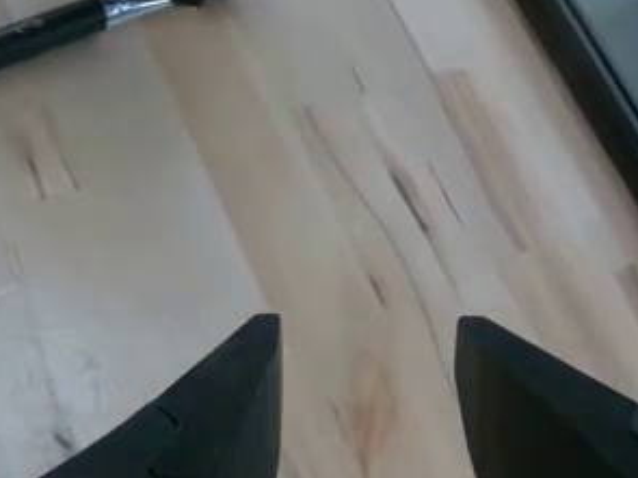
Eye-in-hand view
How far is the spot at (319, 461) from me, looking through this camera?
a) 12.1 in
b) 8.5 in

b

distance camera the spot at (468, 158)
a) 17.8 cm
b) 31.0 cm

b

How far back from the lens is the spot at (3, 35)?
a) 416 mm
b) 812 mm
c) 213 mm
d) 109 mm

c

